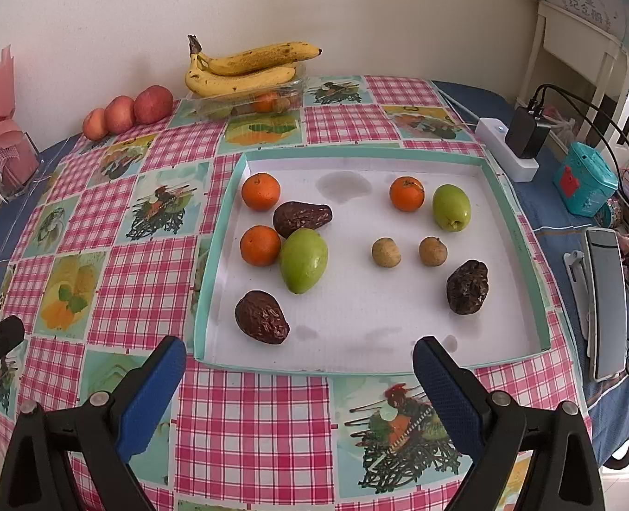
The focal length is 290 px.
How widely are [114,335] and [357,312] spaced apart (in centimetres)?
23.5

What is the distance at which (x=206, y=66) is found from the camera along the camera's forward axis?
0.358m

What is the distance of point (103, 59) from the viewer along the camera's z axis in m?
0.366

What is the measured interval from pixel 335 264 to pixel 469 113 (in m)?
0.380

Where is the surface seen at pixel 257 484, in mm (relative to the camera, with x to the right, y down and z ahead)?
(-39, 168, 156)

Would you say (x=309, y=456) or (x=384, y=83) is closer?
(x=309, y=456)

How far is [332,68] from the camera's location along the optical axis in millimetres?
468

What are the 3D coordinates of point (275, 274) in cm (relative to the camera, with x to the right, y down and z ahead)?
(-3.4, 1.6, 25.1)

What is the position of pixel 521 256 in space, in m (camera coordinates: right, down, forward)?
(0.205, 0.001, 0.227)

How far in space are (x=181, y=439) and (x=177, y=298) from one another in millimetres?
131

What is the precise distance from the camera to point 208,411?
189 millimetres

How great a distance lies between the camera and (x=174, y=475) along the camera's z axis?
154 mm

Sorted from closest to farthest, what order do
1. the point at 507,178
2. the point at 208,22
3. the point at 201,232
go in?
the point at 201,232
the point at 507,178
the point at 208,22

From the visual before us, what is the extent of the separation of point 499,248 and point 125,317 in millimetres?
390

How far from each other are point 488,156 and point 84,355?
54.8 cm

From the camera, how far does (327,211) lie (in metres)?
0.264

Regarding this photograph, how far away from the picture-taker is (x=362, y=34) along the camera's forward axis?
16.19 inches

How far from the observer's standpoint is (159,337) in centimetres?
22.3

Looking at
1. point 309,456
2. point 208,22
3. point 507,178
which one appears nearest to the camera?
point 309,456

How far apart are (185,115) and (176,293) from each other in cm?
36.7

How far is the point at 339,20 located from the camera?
387 millimetres

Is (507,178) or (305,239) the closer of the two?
(305,239)

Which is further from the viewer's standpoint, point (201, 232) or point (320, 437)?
point (201, 232)
